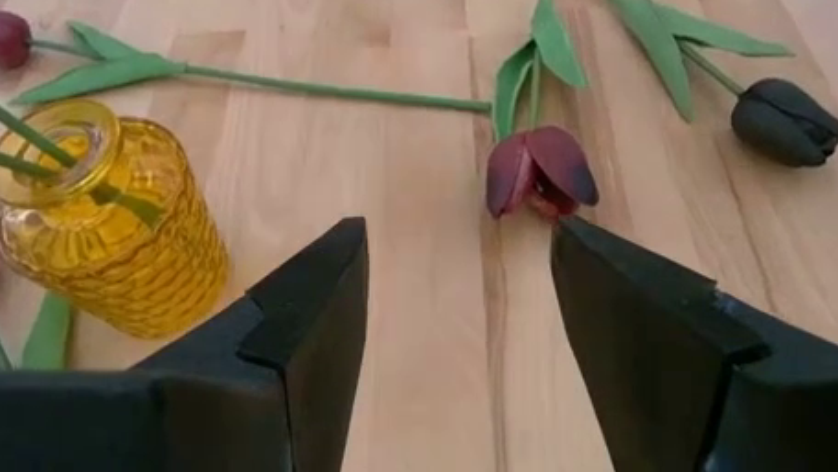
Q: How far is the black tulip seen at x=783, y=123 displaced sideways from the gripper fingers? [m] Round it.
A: Looks like 0.16 m to the right.
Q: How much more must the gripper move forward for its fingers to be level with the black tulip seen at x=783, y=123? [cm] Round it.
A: That'd be 16 cm.
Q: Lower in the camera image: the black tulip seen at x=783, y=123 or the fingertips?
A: The fingertips are lower in the camera image.
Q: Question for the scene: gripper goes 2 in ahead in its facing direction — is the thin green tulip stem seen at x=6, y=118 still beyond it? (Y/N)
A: Y
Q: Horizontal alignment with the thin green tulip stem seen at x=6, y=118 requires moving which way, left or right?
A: Left, that's it.
